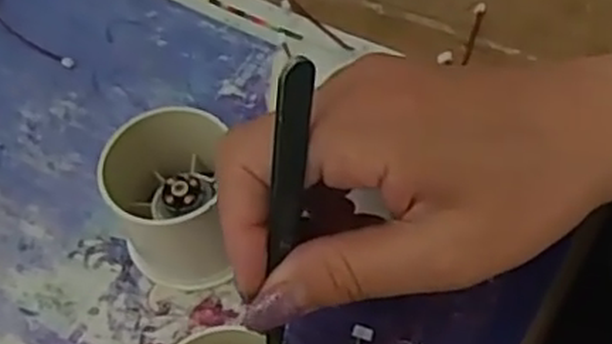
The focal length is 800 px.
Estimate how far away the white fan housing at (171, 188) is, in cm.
31.1
